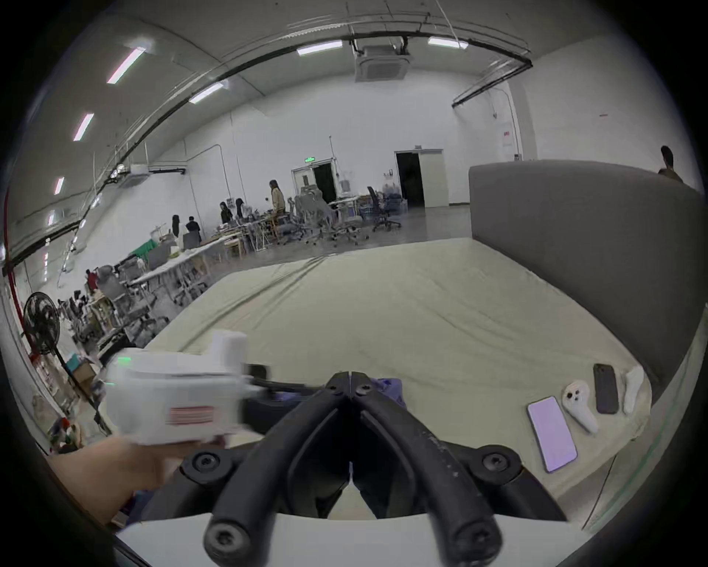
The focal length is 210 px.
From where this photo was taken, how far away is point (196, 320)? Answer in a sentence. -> The depth at point (196, 320) is 0.90 m.
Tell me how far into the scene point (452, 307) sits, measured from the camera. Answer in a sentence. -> The image puts point (452, 307) at a depth of 0.65 m.
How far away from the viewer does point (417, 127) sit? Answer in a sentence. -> Point (417, 127) lies at roughly 5.21 m from the camera.
